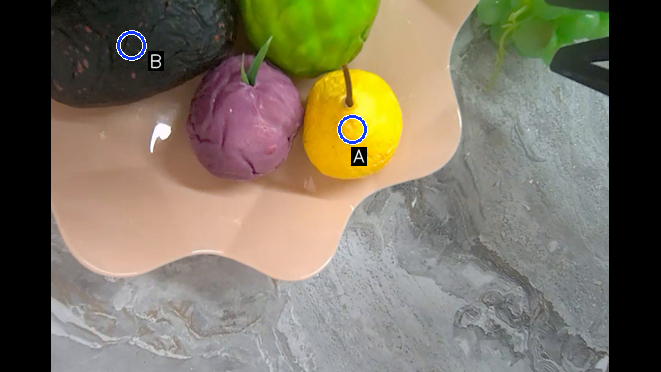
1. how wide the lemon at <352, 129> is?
~4.6 cm.
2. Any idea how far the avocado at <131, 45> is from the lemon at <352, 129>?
~9.5 cm.
